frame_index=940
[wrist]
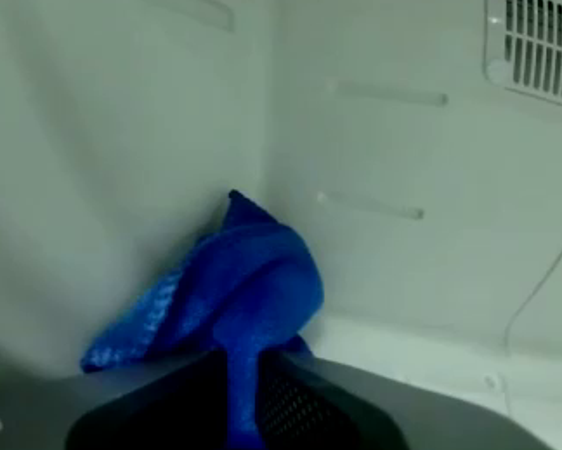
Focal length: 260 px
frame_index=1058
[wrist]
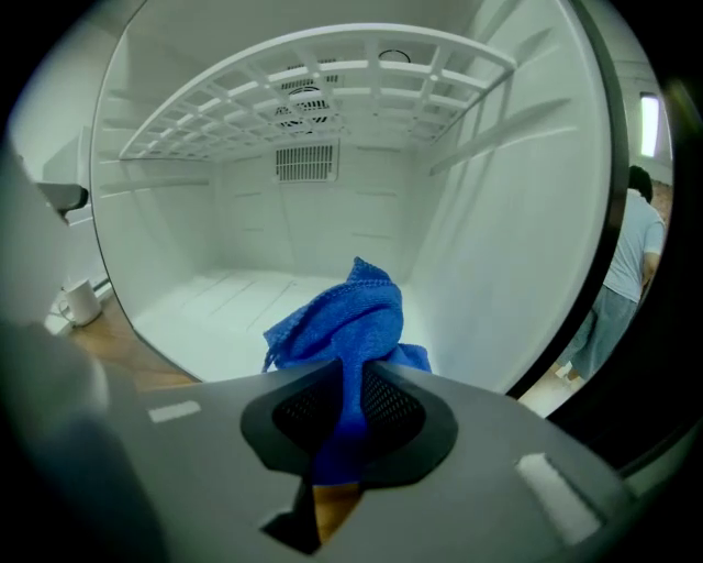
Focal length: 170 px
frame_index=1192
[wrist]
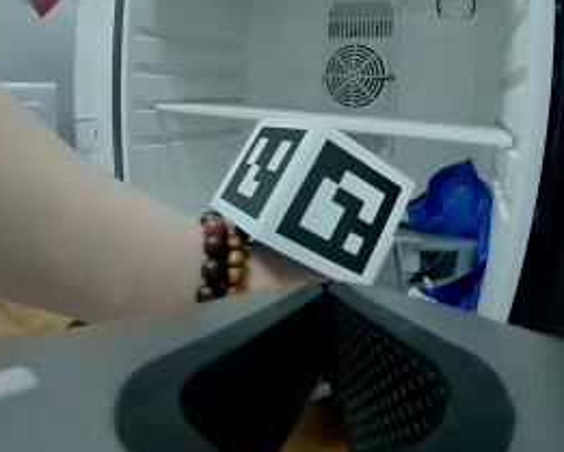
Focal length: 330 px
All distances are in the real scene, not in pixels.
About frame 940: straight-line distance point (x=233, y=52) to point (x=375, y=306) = 16.7 centimetres.
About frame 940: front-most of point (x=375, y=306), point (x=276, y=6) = Point (x=276, y=6).
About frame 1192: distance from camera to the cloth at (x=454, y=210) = 25.8 centimetres.
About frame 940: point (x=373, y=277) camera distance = 15.8 centimetres.
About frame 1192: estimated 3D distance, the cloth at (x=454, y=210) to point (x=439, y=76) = 17.2 centimetres.
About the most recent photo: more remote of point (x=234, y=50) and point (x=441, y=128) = Point (x=234, y=50).
